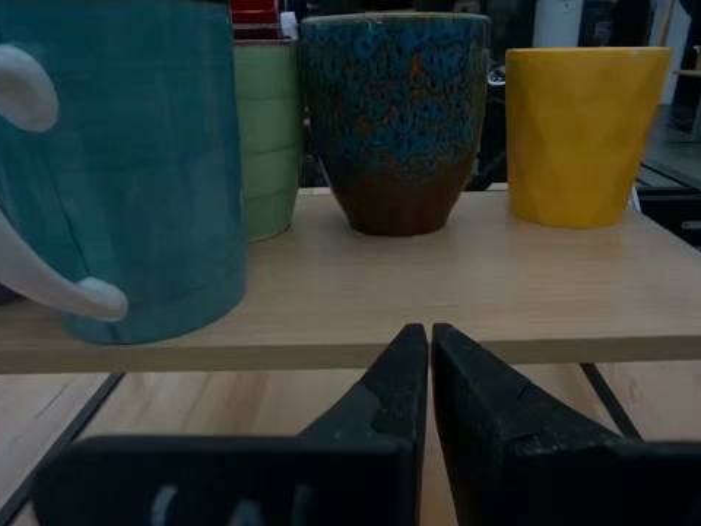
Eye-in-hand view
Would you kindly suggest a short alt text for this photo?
Gripper facing colourful cups on a wooden shelf

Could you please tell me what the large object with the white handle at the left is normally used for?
Holding drinks

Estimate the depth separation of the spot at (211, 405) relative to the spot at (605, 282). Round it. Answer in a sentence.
The spot at (211, 405) is farther from the camera than the spot at (605, 282) by 15 cm.

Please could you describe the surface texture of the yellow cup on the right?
Faceted, with subtle angular shapes

